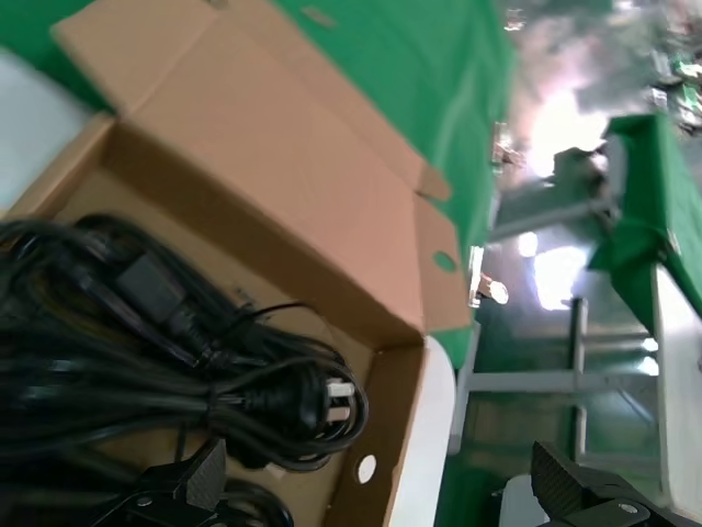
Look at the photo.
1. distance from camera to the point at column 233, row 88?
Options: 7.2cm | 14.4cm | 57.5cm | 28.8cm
28.8cm
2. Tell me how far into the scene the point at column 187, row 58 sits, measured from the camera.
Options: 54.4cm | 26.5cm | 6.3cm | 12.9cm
26.5cm
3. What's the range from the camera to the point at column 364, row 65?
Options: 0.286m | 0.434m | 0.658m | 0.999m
0.434m
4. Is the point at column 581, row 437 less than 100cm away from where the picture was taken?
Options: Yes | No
No
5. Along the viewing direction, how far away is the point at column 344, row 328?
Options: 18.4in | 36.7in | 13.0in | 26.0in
13.0in
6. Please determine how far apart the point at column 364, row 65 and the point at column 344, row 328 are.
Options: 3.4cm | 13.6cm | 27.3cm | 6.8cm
27.3cm
